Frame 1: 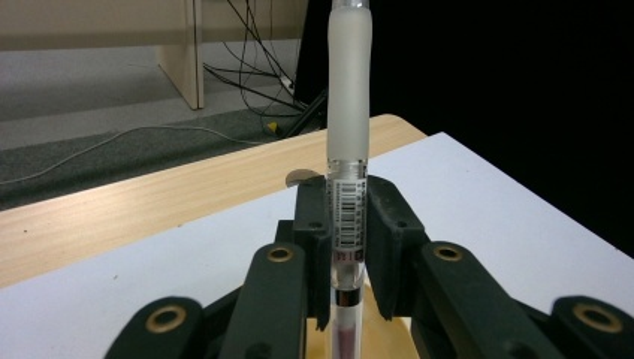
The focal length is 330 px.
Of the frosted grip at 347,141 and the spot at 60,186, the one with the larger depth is the spot at 60,186.
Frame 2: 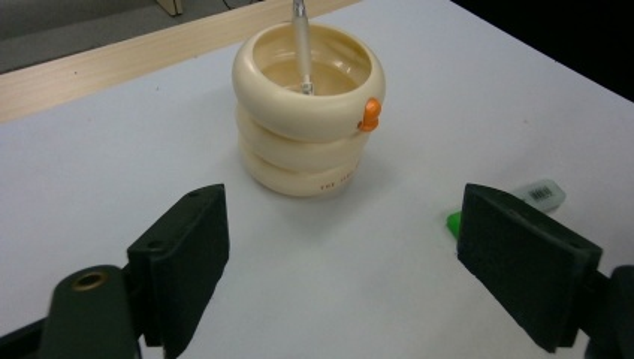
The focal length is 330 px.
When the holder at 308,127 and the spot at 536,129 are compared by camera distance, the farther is the spot at 536,129.
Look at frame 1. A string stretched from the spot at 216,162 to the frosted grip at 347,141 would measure 31.7 cm.
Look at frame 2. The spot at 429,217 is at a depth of 26.8 cm.
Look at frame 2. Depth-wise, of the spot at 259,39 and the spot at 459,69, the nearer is the spot at 259,39.
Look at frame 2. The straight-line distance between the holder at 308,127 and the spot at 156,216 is 13.5 cm.
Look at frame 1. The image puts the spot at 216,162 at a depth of 38.2 cm.
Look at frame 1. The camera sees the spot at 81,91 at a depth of 158.2 cm.
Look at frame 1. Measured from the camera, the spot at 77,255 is 26.4 cm away.
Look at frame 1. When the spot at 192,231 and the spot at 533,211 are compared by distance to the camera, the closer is the spot at 192,231.
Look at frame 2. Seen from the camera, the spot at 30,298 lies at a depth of 19.5 cm.
